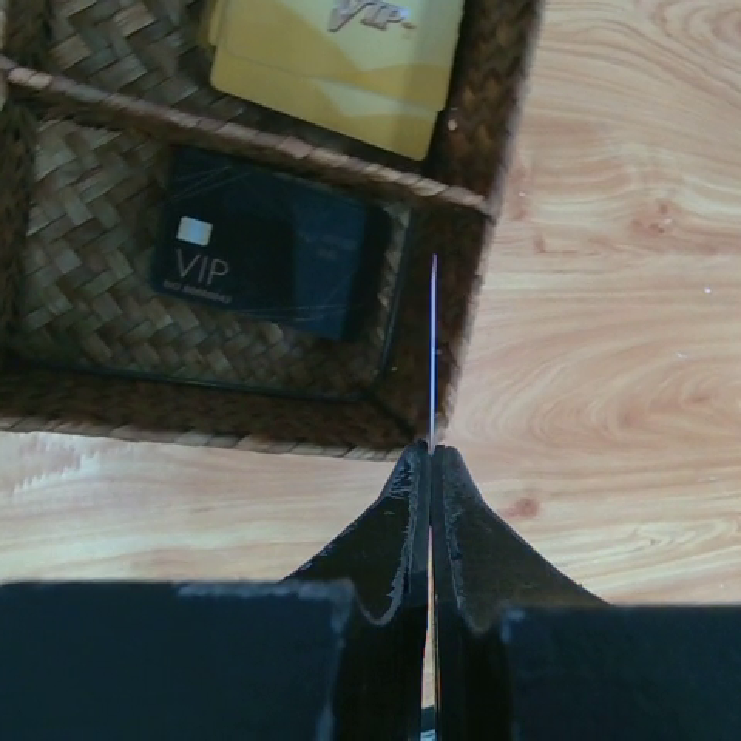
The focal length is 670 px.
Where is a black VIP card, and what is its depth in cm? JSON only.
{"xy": [269, 247], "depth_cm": 26.2}
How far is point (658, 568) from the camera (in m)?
0.420
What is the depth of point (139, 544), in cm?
29.0
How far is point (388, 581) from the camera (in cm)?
7.5
